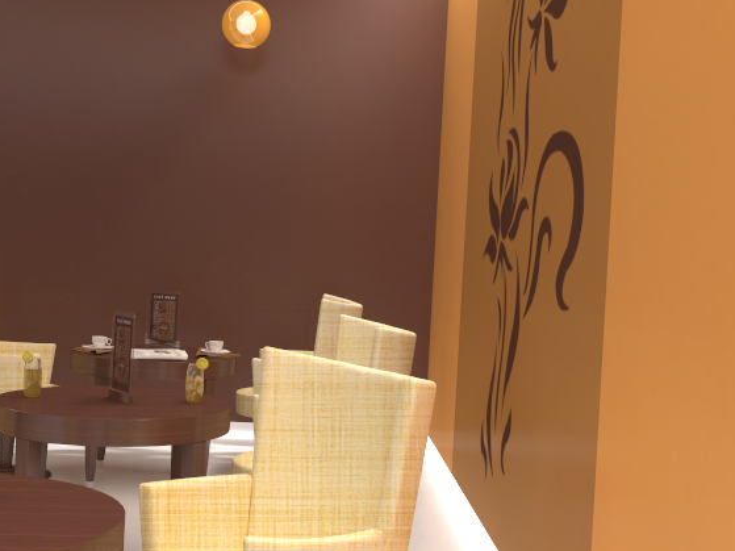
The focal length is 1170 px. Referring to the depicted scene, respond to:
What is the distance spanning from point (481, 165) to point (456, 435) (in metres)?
1.46

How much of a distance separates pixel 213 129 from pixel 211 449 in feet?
6.85

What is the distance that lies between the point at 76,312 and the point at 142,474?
1.62 metres

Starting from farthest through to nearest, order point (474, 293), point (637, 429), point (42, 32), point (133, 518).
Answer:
point (42, 32) → point (474, 293) → point (133, 518) → point (637, 429)

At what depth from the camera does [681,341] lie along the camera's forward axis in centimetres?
255

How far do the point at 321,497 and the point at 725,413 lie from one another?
1197 mm

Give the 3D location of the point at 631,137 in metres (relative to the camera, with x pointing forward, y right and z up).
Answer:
(3.04, 0.69, 0.36)

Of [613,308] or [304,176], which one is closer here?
[613,308]

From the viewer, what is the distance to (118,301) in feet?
25.1

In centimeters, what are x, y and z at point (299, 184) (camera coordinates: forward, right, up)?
(776, -46, 61)

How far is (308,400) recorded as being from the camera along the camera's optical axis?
3.13 meters

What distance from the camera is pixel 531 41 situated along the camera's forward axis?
180 inches

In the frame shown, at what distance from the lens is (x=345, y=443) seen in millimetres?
3060

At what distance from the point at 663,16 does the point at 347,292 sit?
5.12 metres

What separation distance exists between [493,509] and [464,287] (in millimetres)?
1589

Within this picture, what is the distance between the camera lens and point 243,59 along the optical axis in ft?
25.3

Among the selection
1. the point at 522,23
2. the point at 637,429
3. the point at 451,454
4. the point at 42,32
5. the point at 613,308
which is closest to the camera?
the point at 637,429

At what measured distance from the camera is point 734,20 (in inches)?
91.3

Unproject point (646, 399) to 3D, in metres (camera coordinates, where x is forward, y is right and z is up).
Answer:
(2.79, 0.67, -0.30)

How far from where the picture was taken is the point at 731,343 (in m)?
2.24

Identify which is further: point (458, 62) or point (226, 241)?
point (226, 241)

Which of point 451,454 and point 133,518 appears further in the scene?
point 451,454

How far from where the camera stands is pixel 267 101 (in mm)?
7730
